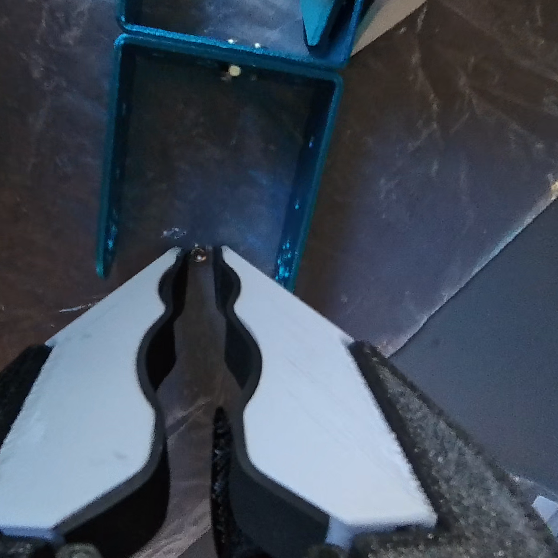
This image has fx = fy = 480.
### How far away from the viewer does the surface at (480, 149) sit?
Roughly 15.9 centimeters from the viewpoint.

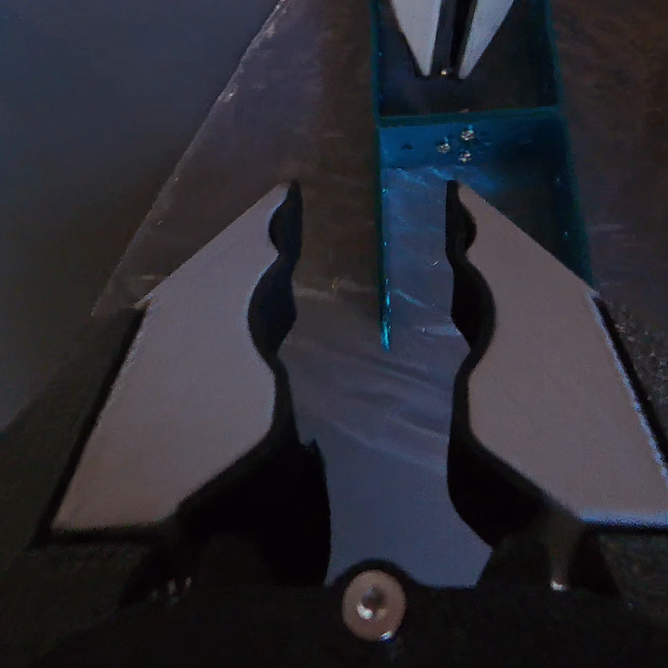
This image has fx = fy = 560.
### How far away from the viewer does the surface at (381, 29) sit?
Roughly 18.0 centimeters from the viewpoint.

